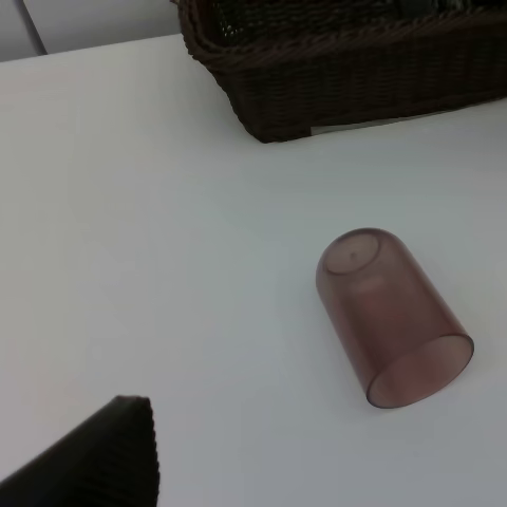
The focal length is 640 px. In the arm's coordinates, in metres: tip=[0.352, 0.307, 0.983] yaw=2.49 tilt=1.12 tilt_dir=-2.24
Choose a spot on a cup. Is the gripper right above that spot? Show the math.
Cup: at (390, 317)
Where the gripper would land: below the picture
Error right in the picture ≈ 0.027 m
Error up in the picture ≈ 0.135 m
Picture right, in the arm's axes = (cos(yaw), sin(yaw)) = (cos(2.49), sin(2.49)) = (-0.795, 0.606)
Picture up, in the arm's axes = (-sin(yaw), cos(yaw)) = (-0.606, -0.795)
Move = error right * picture right + error up * picture up = 0.027 * (-0.795, 0.606) + 0.135 * (-0.606, -0.795) = (-0.103, -0.091) m
New position = tip + move = (0.352, 0.307) + (-0.103, -0.091) = (0.249, 0.216) m
Distance to move = sqrt((-0.103)^2 + (-0.091)^2) = 0.137 m
Lined up (within 0.02 m)? 0.137 >= 0.02, so no
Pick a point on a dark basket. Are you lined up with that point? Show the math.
Dark basket: at (370, 63)
Where the gripper would land: below the picture
Error right in the picture ≈ 0.021 m
Error up in the picture ≈ 0.340 m
Picture right, in the arm's axes = (cos(yaw), sin(yaw)) = (cos(2.49), sin(2.49)) = (-0.795, 0.606)
Picture up, in the arm's axes = (-sin(yaw), cos(yaw)) = (-0.606, -0.795)
Move = error right * picture right + error up * picture up = 0.021 * (-0.795, 0.606) + 0.340 * (-0.606, -0.795) = (-0.223, -0.258) m
New position = tip + move = (0.352, 0.307) + (-0.223, -0.258) = (0.129, 0.049) m
Distance to move = sqrt((-0.223)^2 + (-0.258)^2) = 0.341 m
Lined up (within 0.02 m)? 0.341 >= 0.02, so no
